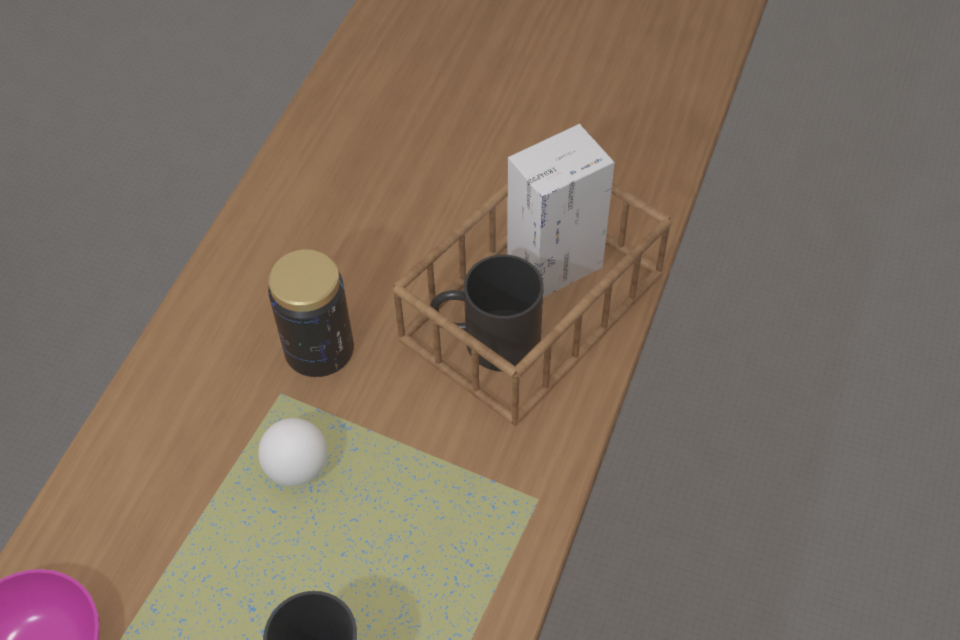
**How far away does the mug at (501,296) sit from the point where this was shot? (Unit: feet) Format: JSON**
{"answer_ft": 4.3}

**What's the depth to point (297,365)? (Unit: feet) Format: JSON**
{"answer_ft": 4.2}

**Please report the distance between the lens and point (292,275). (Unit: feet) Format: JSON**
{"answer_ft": 3.9}

